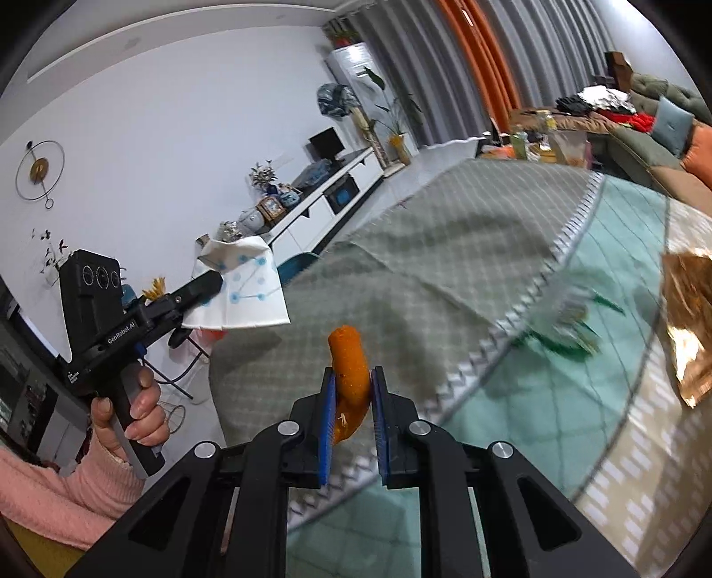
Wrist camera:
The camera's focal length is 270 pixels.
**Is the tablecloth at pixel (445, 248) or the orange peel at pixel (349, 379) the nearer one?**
The orange peel.

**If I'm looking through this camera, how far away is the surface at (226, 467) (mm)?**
About 63 mm.

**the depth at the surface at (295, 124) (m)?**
About 2.183 m.

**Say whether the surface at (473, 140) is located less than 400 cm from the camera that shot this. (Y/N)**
Y.

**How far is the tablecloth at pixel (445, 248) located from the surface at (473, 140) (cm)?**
About 349.7 cm.

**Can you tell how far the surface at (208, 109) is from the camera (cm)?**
About 150.2 cm.

